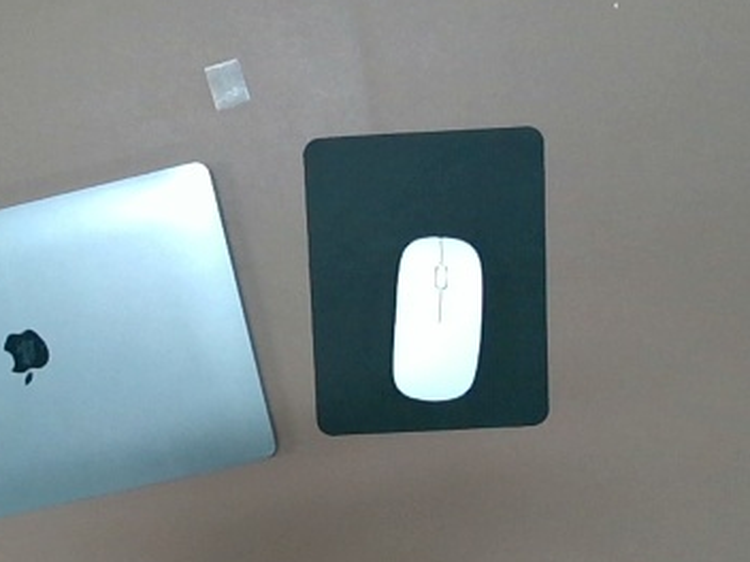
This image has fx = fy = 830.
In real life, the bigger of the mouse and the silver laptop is the silver laptop.
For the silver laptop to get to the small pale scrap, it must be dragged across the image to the right.
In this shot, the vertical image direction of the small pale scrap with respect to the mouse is up.
